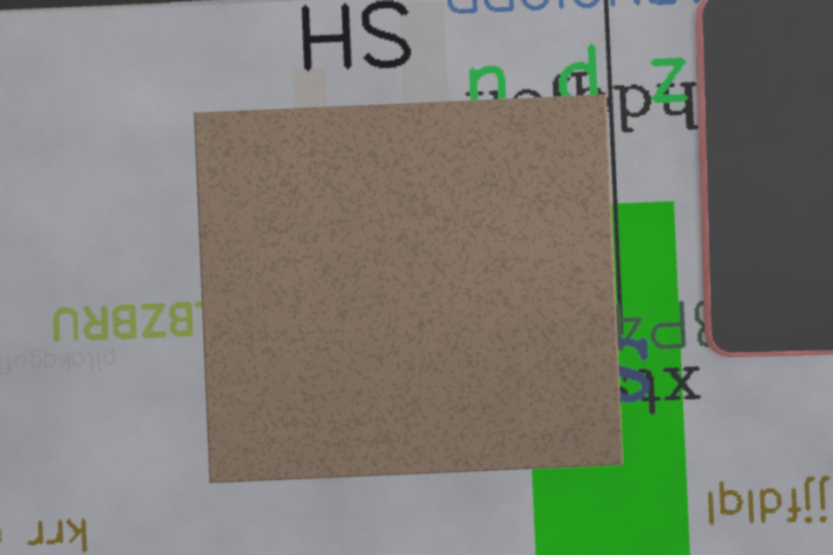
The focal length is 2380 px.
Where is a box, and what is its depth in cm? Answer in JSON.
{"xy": [408, 289], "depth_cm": 95.3}
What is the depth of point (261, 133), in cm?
95.4
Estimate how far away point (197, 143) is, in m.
0.95
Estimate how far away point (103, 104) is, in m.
1.00
